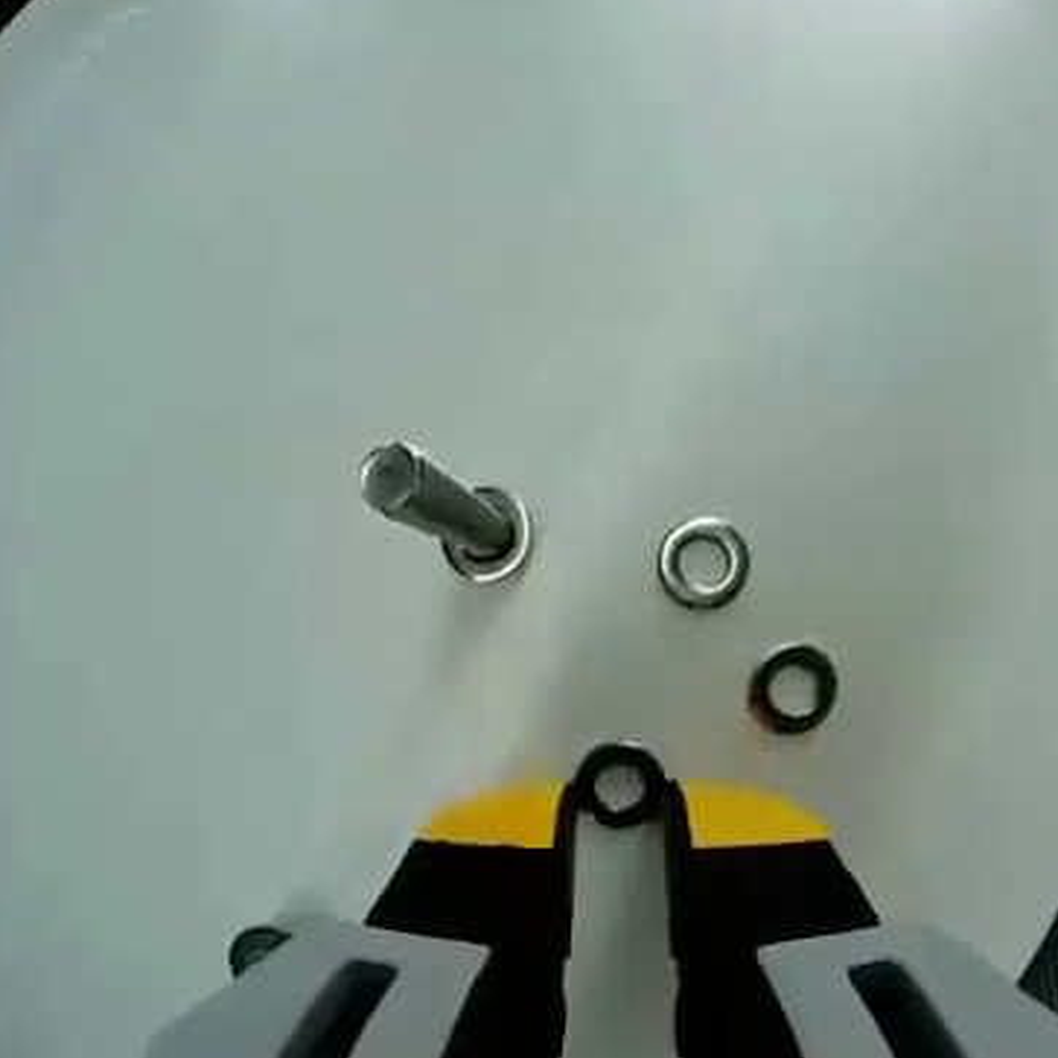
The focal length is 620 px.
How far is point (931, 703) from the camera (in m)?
0.124
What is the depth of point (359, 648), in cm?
13.2
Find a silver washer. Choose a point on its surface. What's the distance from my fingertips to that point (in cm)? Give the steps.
Where the fingertips would meet: pixel (597, 750), depth ≈ 12.4 cm
Silver washer: pixel (703, 563), depth ≈ 13.3 cm
Ahead = object depth - fingertip depth = 13.3 - 12.4 = 0.9 cm
Right of the fingertips ≈ 2.3 cm
Down from the fingertips ≈ -3.9 cm
Total distance = √(ahead² + right² + down²) = √(0.9² + 2.3² + (-3.9)²) = 4.6 cm
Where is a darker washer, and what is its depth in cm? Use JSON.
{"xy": [791, 689], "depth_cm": 12.7}
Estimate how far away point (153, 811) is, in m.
0.125
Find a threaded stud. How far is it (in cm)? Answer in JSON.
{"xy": [432, 505], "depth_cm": 8.7}
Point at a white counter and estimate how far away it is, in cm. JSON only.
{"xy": [514, 150], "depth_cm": 15.6}
